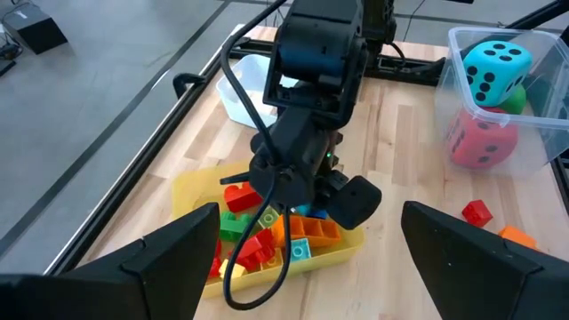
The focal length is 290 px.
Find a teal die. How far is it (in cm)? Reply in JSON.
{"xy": [499, 60], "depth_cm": 45.2}
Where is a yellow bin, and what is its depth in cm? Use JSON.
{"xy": [198, 189], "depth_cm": 48.8}
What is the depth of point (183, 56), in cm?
243.8
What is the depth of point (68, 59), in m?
2.49
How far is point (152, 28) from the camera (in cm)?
275.8
